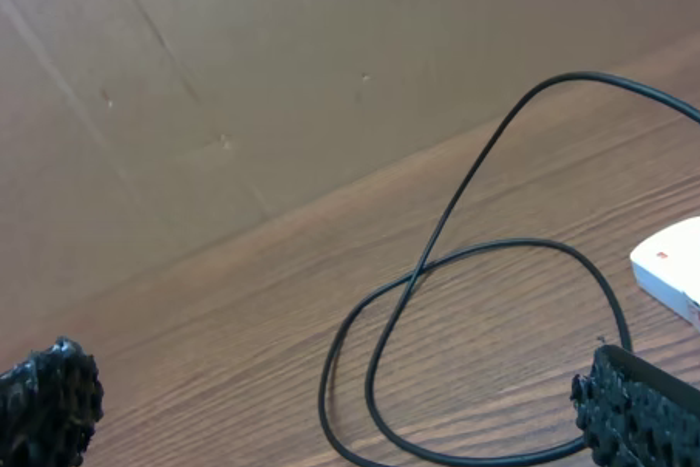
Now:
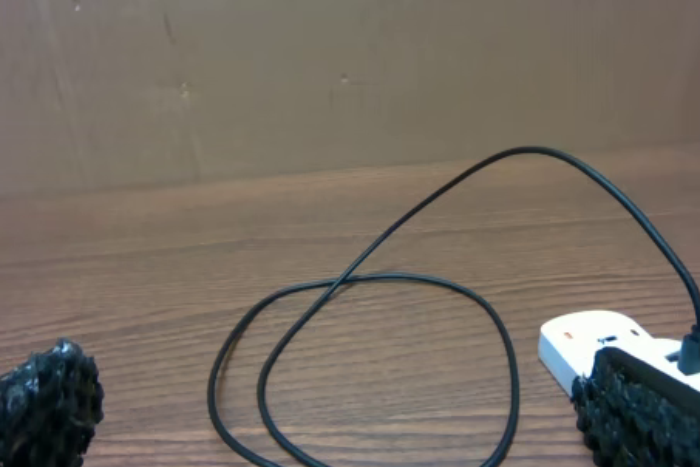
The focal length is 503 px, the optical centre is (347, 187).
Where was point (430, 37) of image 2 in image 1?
[432, 6]
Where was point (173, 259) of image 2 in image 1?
[262, 299]
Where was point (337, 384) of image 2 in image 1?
[441, 373]
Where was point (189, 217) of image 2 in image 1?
[266, 255]
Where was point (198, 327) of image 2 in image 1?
[299, 355]
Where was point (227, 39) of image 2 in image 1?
[245, 81]
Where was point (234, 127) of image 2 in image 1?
[279, 159]
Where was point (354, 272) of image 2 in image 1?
[429, 259]
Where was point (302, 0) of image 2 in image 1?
[298, 19]
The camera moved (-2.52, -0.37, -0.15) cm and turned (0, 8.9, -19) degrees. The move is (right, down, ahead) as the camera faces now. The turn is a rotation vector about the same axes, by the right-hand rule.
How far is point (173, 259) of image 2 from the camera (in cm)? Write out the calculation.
Same point in image 1: (262, 299)
Lens distortion: small
With the camera's turn undone = (262, 299) rotated by (0, -8.9, 19) degrees = (146, 256)
Parallax in x = 146 - 173 = -27 px
Pixels from centre = 146 - 347 = -201 px
Depth = (focal length * move right - pixels from centre * move ahead) / parallax = (503 * (-2.52) - (-201) * (-0.15)) / (-27) = (-1267.56 - 30.15) / (-27) = -1297.71 / (-27) = 48.1 cm
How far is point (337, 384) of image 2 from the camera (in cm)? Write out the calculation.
Same point in image 1: (441, 373)
Lens distortion: small
With the camera's turn undone = (441, 373) rotated by (0, -8.9, 19) degrees = (298, 379)
Parallax in x = 298 - 337 = -39 px
Pixels from centre = 298 - 347 = -49 px
Depth = (focal length * move right - pixels from centre * move ahead) / parallax = (503 * (-2.52) - (-49) * (-0.15)) / (-39) = (-1267.56 - 7.35) / (-39) = -1274.91 / (-39) = 32.7 cm
